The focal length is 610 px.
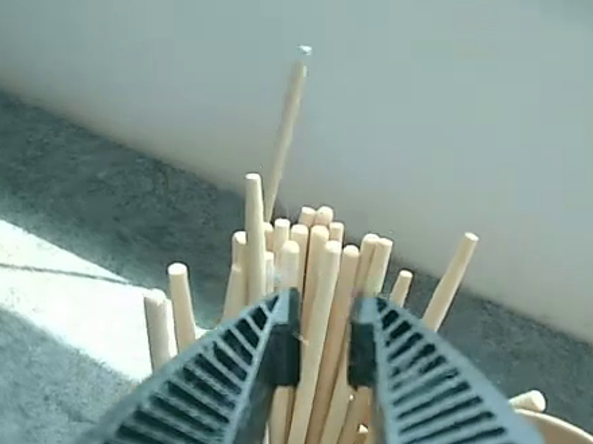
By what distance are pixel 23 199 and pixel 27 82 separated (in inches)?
4.54

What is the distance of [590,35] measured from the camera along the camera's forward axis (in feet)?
0.974

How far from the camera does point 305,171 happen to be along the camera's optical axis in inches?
17.20

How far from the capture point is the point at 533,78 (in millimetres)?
324

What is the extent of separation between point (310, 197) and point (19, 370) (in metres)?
0.214

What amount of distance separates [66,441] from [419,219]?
251mm

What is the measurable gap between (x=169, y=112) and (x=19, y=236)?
0.429 feet

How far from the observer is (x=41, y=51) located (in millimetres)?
463

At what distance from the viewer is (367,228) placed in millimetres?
446

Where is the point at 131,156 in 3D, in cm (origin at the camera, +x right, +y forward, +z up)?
(-12.7, 47.6, 5.1)

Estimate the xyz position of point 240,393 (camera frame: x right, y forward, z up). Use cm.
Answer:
(-0.9, 9.9, -2.7)

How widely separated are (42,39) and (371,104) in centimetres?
25.2

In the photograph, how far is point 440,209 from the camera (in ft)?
1.343

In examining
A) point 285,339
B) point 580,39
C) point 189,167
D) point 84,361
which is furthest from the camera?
point 189,167

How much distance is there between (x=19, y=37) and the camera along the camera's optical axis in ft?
1.513

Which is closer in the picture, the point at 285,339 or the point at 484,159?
the point at 285,339

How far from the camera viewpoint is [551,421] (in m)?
0.163

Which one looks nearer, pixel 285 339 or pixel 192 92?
pixel 285 339

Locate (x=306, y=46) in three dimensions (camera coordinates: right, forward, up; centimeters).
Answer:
(0.6, 37.1, 10.9)

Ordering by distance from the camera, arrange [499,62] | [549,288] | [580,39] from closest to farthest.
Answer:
[580,39], [499,62], [549,288]

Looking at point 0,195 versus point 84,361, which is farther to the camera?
point 0,195

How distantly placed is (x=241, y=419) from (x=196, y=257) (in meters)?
0.330

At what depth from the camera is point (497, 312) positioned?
1.423 feet
